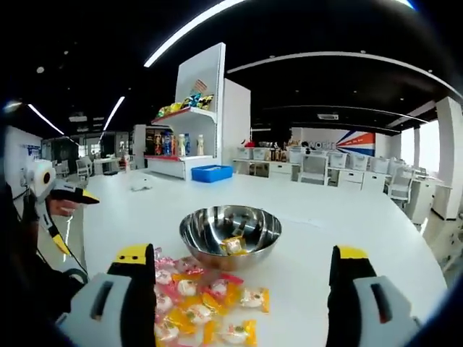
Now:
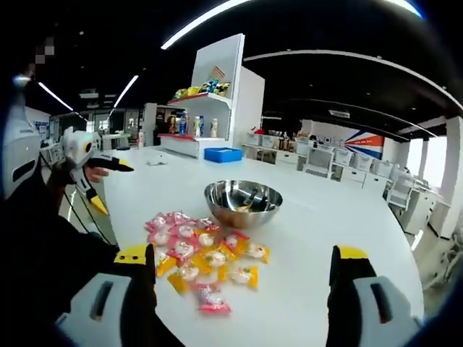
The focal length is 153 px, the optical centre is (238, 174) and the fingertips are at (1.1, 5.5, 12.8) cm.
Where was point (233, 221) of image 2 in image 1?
[219, 264]
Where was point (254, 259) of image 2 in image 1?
[250, 309]
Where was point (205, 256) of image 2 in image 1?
[185, 312]
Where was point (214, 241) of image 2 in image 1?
[197, 289]
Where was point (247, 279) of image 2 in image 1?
[242, 339]
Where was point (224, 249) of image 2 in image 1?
[210, 300]
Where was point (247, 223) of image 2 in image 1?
[237, 265]
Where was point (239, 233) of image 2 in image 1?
[229, 276]
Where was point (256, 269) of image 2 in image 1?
[253, 324]
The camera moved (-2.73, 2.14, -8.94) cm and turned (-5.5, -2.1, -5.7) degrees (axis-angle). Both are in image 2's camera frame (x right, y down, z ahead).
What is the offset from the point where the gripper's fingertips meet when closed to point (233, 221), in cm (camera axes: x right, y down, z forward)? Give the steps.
Same point in image 1: (219, 264)
Lens distortion: too large to triangulate
Depth by eye ≈ 31.5 cm
Right of the camera ≈ -1.1 cm
Down from the camera ≈ 10.2 cm
Offset = (right, down, depth) − fingertips = (-1.1, 10.2, 31.5) − (1.1, 5.5, 12.8) = (-2.2, 4.7, 18.7) cm
Between the fingers? no
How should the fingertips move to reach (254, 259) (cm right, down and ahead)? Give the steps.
Same point in image 1: (250, 309)
Lens distortion: too large to triangulate
Depth by eye ≈ 27.5 cm
Right of the camera ≈ 3.3 cm
Down from the camera ≈ 17.4 cm
Offset = (right, down, depth) − fingertips = (3.3, 17.4, 27.5) − (1.1, 5.5, 12.8) = (2.2, 11.9, 14.7) cm
Between the fingers? no
